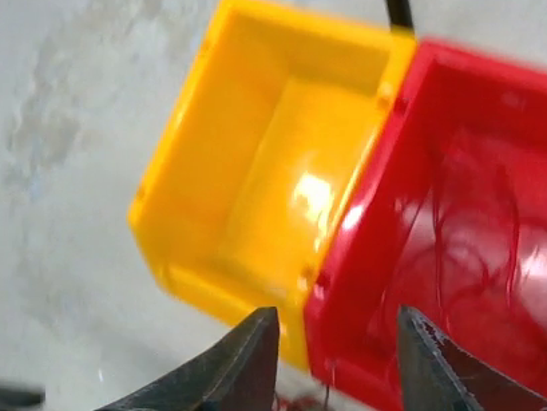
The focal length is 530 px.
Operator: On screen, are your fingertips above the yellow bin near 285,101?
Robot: No.
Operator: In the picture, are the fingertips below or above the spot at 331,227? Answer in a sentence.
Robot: In the picture, the fingertips are below the spot at 331,227.
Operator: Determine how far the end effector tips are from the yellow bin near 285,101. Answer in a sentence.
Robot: The Euclidean distance from the gripper fingertips to the yellow bin near 285,101 is 24.0 centimeters.
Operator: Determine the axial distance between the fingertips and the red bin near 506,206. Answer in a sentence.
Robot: In the pointing direction, the distance still to close between the jaws and the red bin near 506,206 is 12.8 centimeters.
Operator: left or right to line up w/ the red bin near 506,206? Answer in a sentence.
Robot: The red bin near 506,206 lies to the gripper's right.
